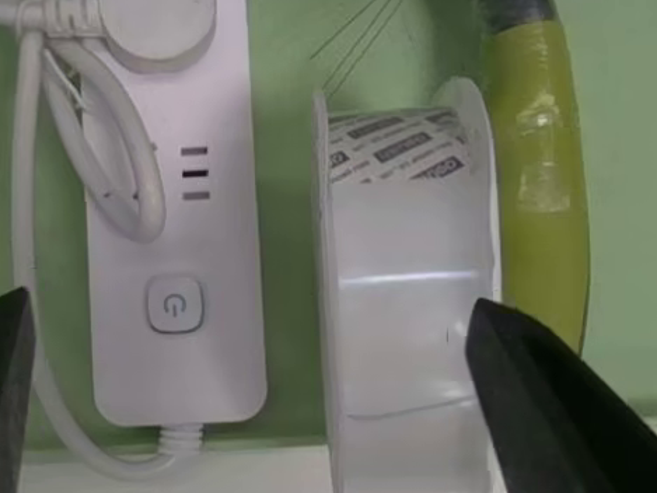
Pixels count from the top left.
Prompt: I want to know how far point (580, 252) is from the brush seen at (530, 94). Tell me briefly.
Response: The distance separating point (580, 252) and the brush seen at (530, 94) is roughly 4.4 centimetres.

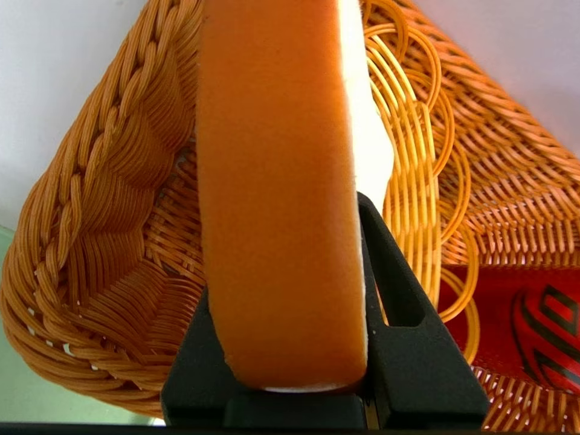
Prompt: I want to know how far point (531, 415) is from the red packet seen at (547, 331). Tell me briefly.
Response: The distance separating point (531, 415) and the red packet seen at (547, 331) is roughly 10.4 centimetres.

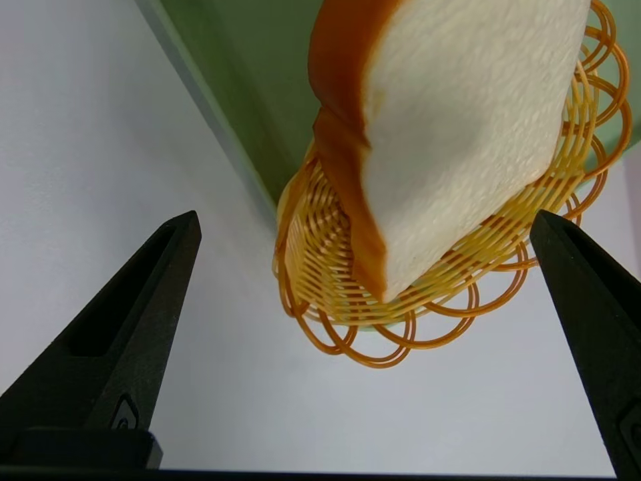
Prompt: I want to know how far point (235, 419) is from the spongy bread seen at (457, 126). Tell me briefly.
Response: The distance separating point (235, 419) and the spongy bread seen at (457, 126) is roughly 18.0 centimetres.

